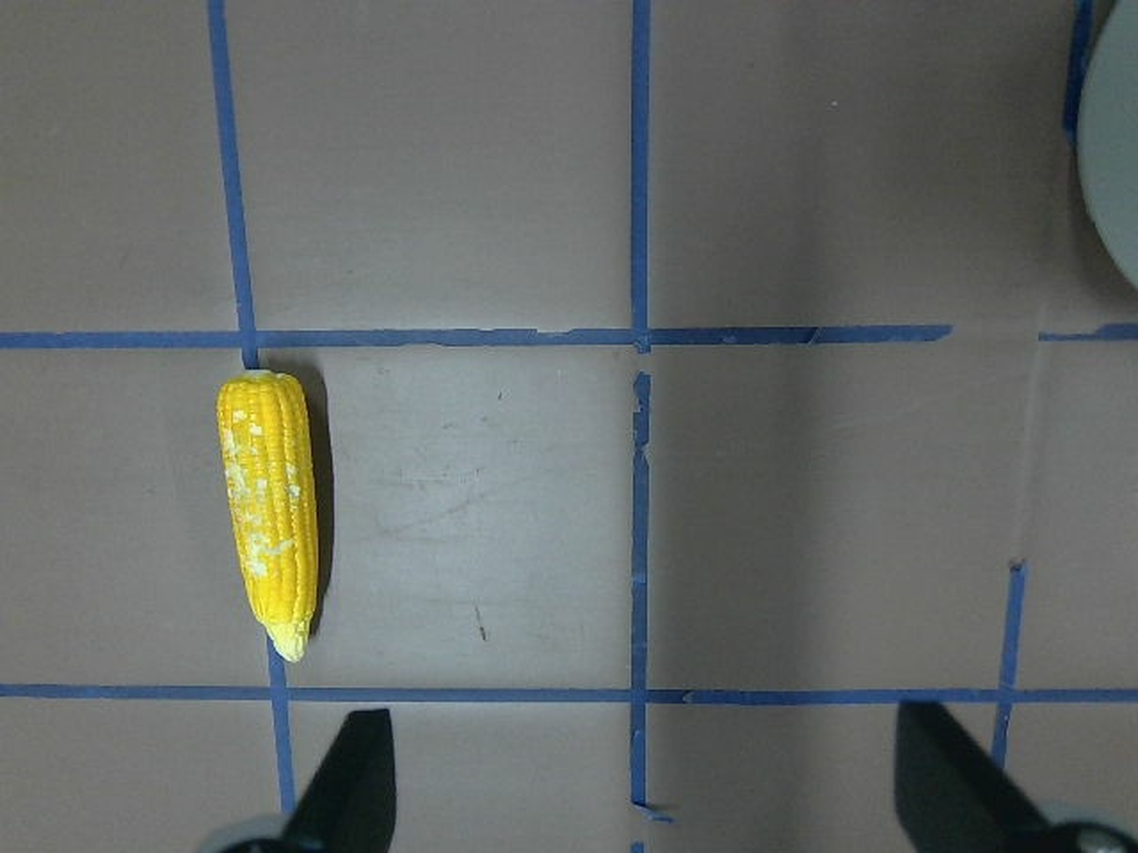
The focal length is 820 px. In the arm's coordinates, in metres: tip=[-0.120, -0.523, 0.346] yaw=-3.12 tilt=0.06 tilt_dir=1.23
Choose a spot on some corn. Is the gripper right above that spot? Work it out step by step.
Corn: pixel (262, 418)
Where the gripper would land: (609, 430)
Error right in the picture ≈ -0.193 m
Error up in the picture ≈ 0.018 m
Picture right, in the arm's axes = (cos(yaw), sin(yaw)) = (cos(-3.12), sin(-3.12)) = (-1.000, -0.022)
Picture up, in the arm's axes = (-sin(yaw), cos(yaw)) = (0.022, -1.000)
Move = error right × picture right + error up × picture up = -0.193 × (-1.000, -0.022) + 0.018 × (0.022, -1.000) = (0.193, -0.014) m
Goal = tip + move = (-0.120, -0.523) + (0.193, -0.014) = (0.073, -0.537) m
Distance to move = √(0.193² + (-0.014)²) = 0.194 m
Lined up (within 0.02 m)? 0.194 ≥ 0.02, so no
